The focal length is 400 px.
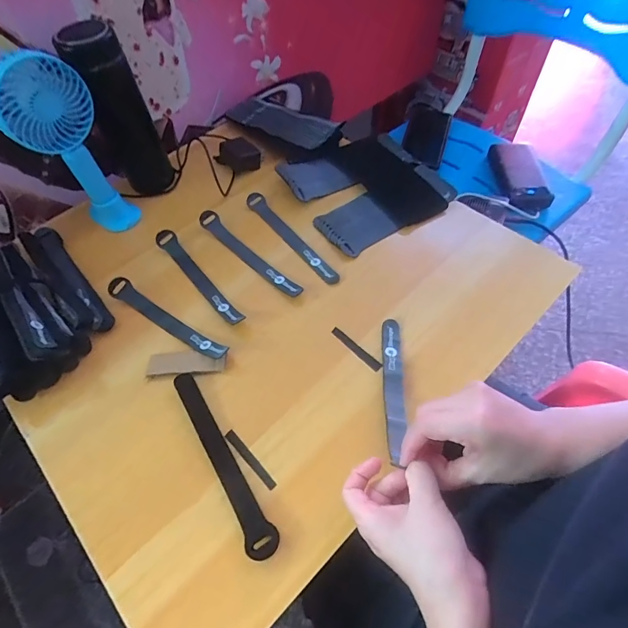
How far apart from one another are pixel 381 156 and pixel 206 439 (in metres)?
0.524

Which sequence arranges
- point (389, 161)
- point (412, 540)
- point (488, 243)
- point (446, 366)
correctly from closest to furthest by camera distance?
point (412, 540), point (446, 366), point (488, 243), point (389, 161)

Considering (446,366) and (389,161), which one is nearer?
(446,366)

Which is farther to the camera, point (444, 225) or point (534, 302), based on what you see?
point (444, 225)

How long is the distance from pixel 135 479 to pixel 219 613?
0.482ft

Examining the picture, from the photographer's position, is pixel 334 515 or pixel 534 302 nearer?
pixel 334 515

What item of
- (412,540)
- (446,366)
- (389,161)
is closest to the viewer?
(412,540)

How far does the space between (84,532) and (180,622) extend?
124 mm

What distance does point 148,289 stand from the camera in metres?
0.533

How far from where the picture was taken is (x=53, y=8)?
569 mm

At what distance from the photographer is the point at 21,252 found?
0.564 m

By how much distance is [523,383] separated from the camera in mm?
1032

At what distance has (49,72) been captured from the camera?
484mm

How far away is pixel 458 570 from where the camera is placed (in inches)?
10.14

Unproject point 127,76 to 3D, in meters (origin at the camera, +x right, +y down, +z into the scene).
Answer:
(-0.267, -0.340, 0.571)

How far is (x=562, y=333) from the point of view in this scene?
43.72 inches

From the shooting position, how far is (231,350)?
46.4 centimetres

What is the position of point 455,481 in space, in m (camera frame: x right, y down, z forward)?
(0.109, 0.129, 0.307)

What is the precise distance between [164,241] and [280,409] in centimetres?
31.1

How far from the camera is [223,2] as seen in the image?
2.572ft

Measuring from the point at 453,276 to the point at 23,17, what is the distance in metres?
0.687

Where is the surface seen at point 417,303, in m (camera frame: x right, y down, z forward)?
(0.131, -0.013, 0.505)

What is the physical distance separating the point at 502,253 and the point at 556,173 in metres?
0.450
